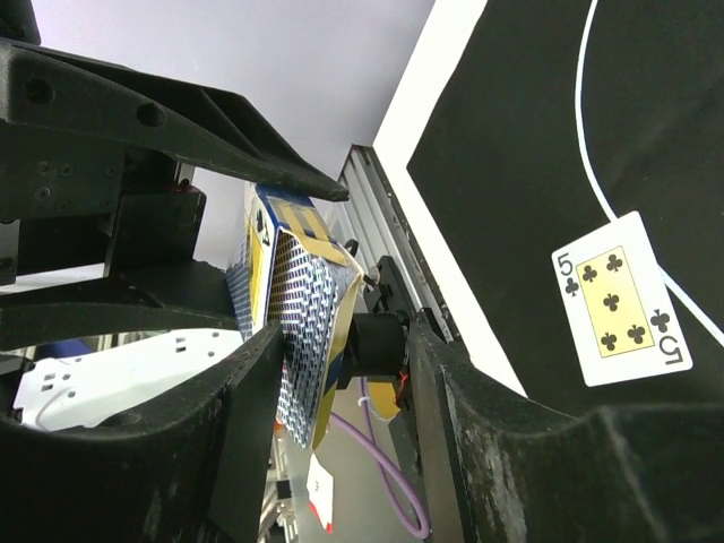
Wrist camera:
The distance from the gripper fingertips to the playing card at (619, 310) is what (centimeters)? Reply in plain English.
The separation between the fingertips and the playing card at (619, 310) measures 18.0 cm.
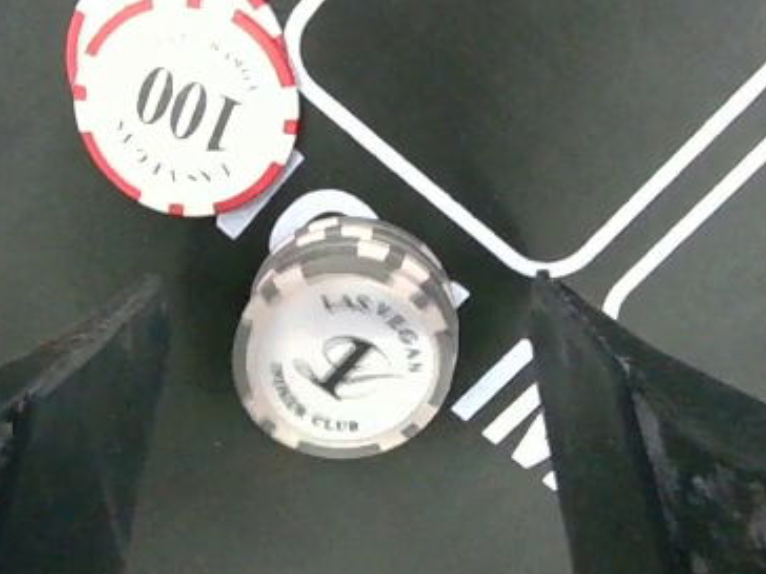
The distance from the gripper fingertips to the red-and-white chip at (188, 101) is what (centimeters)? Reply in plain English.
The separation between the fingertips and the red-and-white chip at (188, 101) measures 4.5 cm.
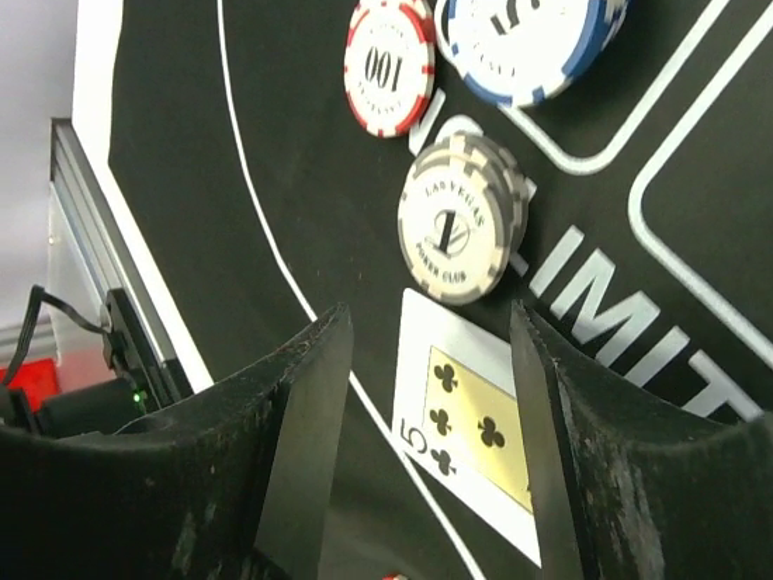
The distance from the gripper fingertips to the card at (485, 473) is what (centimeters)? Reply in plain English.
The separation between the fingertips and the card at (485, 473) measures 5.9 cm.
